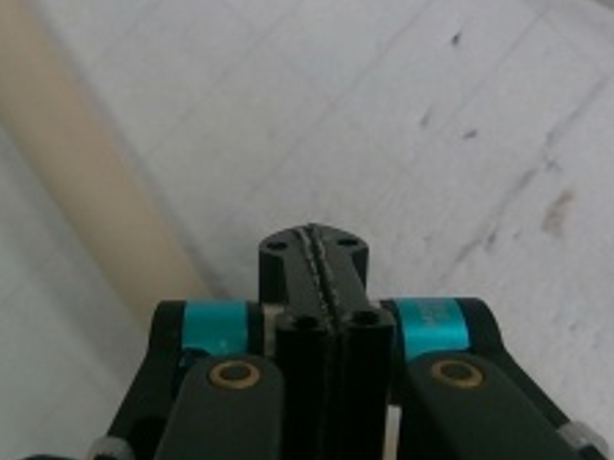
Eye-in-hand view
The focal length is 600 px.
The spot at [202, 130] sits 11.6 centimeters from the camera.
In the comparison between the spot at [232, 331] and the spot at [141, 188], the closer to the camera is the spot at [232, 331].
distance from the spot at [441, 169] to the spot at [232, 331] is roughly 6.5 centimeters
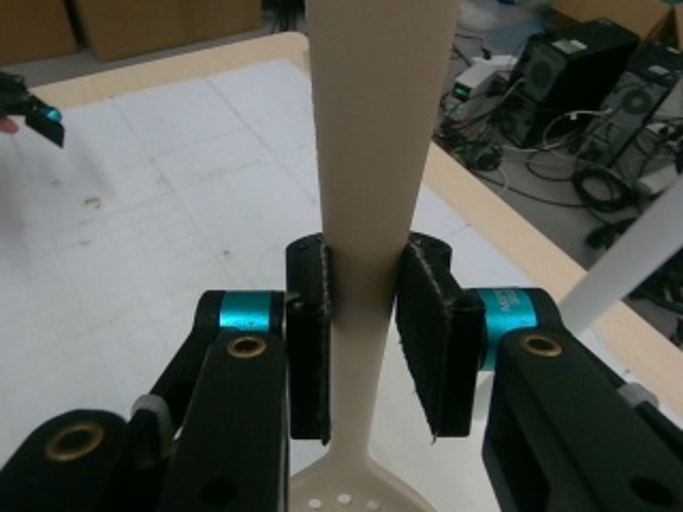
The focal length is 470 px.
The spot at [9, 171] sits 47.1 centimeters from the camera.
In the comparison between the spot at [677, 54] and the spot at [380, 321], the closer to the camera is the spot at [380, 321].
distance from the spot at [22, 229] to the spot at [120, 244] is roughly 9.7 centimeters
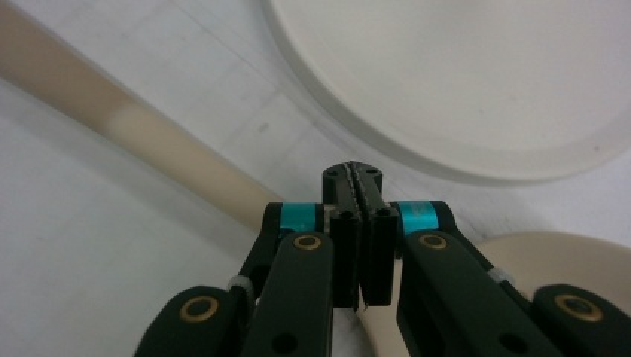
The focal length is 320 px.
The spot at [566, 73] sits 14.2 centimeters from the camera.
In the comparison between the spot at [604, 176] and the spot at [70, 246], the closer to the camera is the spot at [70, 246].
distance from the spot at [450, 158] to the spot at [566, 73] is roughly 7.4 centimeters
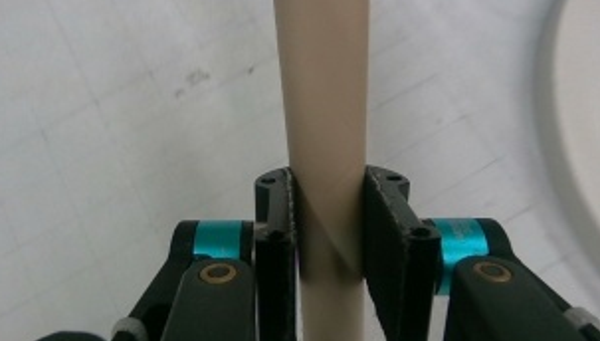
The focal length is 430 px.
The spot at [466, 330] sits 6.5 centimeters from the camera.
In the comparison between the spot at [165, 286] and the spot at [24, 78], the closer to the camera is the spot at [165, 286].
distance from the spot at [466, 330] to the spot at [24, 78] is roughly 18.1 centimeters
